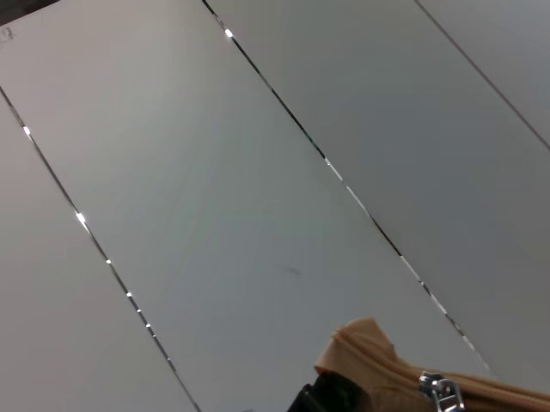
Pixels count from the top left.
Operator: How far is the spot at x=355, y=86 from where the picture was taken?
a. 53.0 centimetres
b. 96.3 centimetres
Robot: b. 96.3 centimetres
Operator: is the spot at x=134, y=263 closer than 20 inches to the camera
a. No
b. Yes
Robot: a. No
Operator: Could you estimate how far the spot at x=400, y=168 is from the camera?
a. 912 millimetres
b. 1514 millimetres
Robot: a. 912 millimetres
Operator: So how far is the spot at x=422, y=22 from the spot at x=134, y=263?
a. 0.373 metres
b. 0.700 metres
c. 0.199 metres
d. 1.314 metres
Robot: b. 0.700 metres
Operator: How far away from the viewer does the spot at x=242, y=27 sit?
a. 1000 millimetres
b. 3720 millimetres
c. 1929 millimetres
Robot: a. 1000 millimetres
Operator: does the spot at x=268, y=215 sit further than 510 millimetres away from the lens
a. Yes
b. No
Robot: a. Yes
